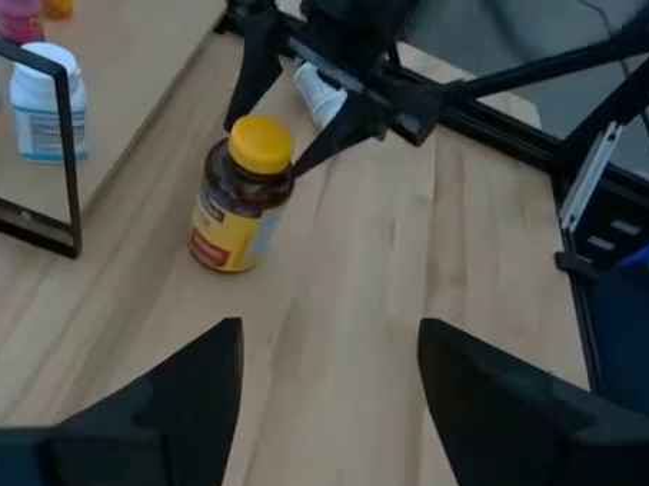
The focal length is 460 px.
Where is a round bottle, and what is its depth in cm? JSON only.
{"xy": [248, 187], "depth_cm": 33.7}
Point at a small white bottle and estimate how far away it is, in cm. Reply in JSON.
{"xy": [35, 102], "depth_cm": 31.9}
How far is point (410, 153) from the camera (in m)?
0.614
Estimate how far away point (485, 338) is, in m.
0.479
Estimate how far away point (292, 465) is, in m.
0.349
